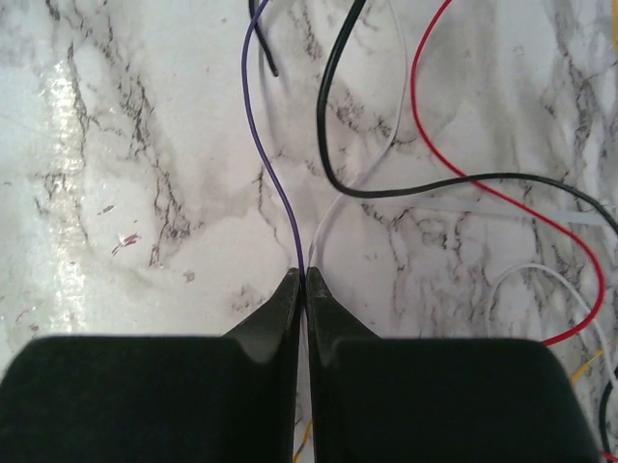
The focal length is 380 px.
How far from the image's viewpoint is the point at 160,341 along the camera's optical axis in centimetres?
3.4

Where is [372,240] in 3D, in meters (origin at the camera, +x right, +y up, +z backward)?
(0.026, -0.003, -0.163)

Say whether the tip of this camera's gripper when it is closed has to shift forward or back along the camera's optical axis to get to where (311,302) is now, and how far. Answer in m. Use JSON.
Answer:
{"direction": "back", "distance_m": 0.039}

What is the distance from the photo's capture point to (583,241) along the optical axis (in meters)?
0.182

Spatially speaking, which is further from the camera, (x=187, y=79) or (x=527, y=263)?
(x=527, y=263)

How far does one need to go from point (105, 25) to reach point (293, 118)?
0.080m

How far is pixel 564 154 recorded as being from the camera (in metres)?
0.181

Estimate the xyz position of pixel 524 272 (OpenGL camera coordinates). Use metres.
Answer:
(0.100, -0.018, -0.176)

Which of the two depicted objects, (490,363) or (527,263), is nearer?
(490,363)

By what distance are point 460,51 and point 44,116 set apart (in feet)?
0.577

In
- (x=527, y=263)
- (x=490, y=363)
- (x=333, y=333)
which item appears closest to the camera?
(x=490, y=363)

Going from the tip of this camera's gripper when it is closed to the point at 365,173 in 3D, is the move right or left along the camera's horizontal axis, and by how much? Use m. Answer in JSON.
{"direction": "right", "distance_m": 0.029}

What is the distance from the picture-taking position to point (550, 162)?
0.180 m

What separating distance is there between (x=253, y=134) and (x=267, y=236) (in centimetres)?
4.2

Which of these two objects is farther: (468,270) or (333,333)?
(468,270)

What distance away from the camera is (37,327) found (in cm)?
13.9

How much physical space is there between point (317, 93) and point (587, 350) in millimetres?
176

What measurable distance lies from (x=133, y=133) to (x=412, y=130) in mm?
116

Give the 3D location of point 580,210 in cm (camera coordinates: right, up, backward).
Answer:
(13.1, 1.1, -18.2)

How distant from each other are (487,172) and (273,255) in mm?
105

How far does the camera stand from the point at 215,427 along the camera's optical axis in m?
0.030

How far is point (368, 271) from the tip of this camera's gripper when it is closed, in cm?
3.3

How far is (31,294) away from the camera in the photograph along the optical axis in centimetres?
13.9

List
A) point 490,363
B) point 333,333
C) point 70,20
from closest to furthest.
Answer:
point 490,363
point 333,333
point 70,20

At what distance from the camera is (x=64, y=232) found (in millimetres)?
141

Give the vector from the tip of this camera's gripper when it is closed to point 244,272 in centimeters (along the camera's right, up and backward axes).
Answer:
(-2.1, 0.2, -0.4)

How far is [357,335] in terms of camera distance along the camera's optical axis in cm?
8.4
